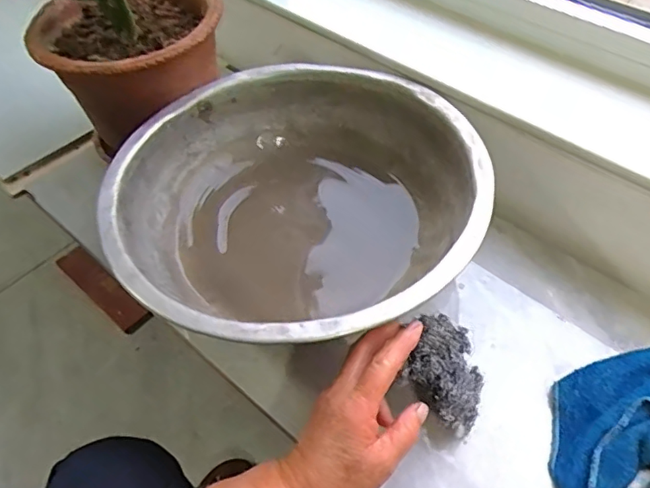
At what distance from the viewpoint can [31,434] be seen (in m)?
1.08

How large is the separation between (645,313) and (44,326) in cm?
118.2

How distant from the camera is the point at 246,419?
3.167 feet

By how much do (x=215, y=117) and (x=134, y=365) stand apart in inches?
27.20

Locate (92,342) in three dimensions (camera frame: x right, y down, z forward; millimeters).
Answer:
(-504, 214, 1182)

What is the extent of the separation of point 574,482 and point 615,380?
9.7 cm

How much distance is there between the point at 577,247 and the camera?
57.3cm

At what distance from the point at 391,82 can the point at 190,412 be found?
70.4cm

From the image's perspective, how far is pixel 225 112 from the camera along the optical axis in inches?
26.34

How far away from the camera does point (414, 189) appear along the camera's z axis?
24.52 inches

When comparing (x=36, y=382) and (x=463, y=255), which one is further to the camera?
(x=36, y=382)

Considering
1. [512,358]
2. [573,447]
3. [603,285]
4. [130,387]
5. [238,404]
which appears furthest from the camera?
[130,387]

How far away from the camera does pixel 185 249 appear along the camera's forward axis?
0.59 metres

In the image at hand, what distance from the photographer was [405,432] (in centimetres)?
39.1

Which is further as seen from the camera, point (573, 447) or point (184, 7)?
point (184, 7)

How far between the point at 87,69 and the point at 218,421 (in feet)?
2.05

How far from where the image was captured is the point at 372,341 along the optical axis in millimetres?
420

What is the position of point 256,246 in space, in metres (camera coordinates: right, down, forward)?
(-0.074, 0.002, 0.591)

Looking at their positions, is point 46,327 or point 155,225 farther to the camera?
point 46,327

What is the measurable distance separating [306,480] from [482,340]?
0.23 meters

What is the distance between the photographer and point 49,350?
1.19m

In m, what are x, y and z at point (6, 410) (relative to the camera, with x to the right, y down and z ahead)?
(-0.651, 0.341, 1.119)

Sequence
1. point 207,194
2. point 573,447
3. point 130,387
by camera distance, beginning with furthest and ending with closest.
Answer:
1. point 130,387
2. point 207,194
3. point 573,447
